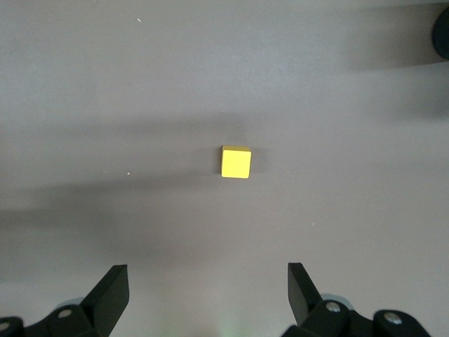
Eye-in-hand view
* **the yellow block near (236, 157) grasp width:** 5.0 cm
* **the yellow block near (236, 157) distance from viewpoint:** 48.4 cm
